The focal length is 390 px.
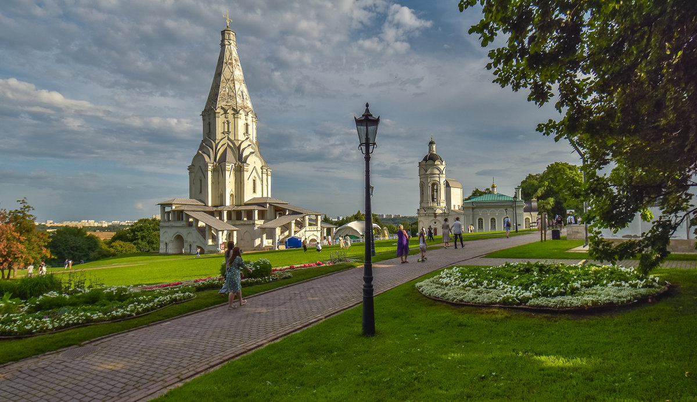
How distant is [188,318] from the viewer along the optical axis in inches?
409

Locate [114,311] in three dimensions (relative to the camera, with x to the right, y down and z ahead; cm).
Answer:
(-635, 300, 1050)

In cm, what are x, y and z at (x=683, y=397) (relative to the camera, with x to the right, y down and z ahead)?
(380, 222, 438)

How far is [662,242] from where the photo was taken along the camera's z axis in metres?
5.63

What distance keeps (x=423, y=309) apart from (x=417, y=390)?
4335 mm

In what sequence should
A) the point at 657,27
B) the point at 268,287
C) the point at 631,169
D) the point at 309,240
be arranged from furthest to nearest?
1. the point at 309,240
2. the point at 268,287
3. the point at 631,169
4. the point at 657,27

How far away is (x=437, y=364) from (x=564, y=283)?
16.3ft

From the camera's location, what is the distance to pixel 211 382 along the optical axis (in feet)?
19.2

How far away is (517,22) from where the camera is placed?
562cm

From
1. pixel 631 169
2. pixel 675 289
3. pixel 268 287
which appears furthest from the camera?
pixel 268 287

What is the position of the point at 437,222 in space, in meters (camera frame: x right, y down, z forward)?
(14.34, 3.43, 62.62)

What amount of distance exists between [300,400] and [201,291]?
10.7 metres

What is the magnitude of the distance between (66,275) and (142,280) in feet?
33.4

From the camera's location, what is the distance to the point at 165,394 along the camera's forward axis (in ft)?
18.4

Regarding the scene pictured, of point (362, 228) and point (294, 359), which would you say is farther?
point (362, 228)

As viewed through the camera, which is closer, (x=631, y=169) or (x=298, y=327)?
(x=631, y=169)

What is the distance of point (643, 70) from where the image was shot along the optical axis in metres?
5.19

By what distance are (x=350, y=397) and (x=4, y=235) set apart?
2777 cm

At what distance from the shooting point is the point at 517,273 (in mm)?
11016

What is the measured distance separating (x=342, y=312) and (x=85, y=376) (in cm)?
553

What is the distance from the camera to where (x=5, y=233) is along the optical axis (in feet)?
77.2

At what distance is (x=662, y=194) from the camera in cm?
592

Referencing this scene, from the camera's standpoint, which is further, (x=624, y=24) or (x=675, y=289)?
(x=675, y=289)
